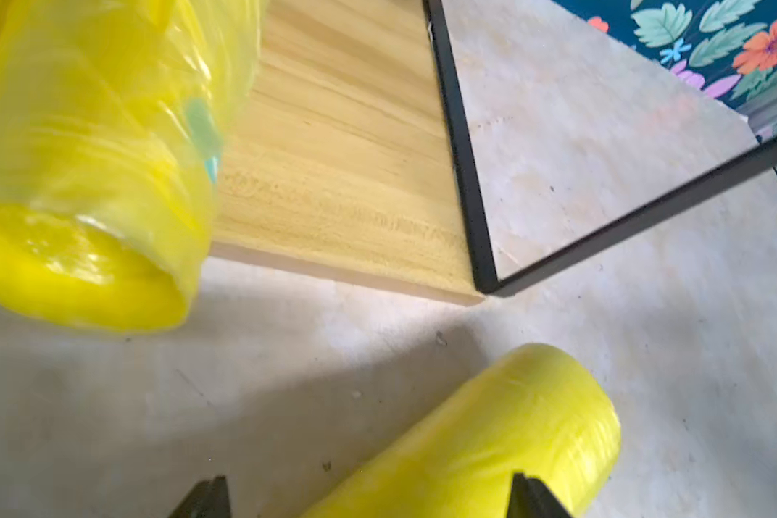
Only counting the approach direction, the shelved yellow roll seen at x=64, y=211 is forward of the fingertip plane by 0.8 cm.
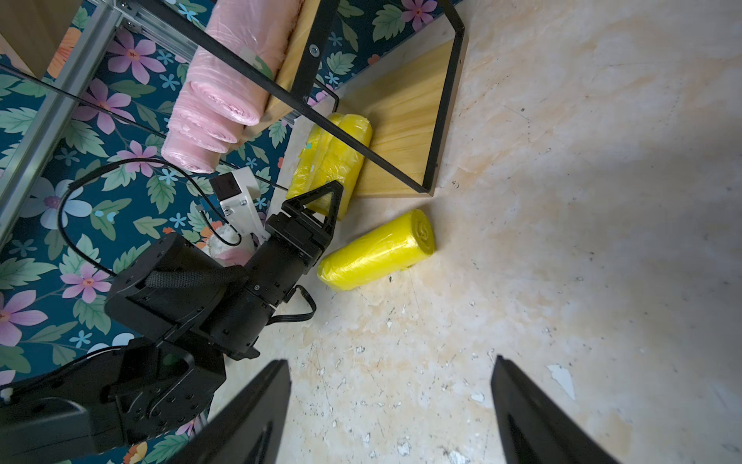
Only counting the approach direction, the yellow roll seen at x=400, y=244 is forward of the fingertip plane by 15.3 cm.
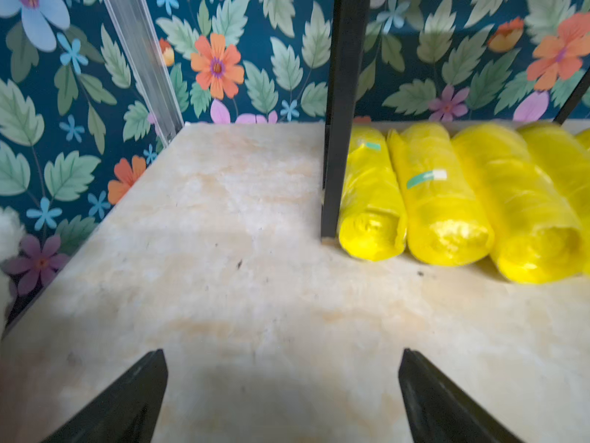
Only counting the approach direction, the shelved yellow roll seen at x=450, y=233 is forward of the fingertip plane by 8.7 cm.
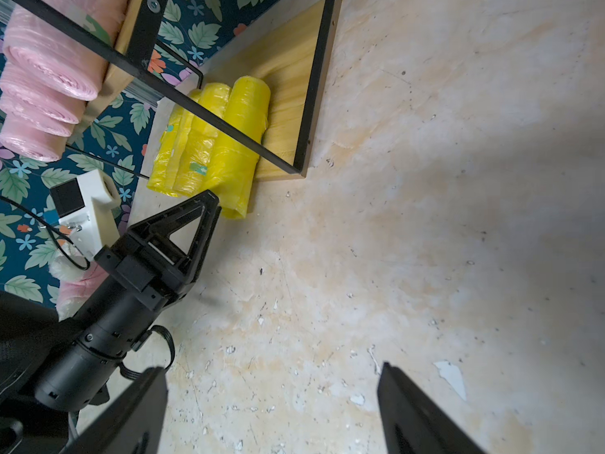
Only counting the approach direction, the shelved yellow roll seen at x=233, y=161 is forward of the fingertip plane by 22.8 cm.
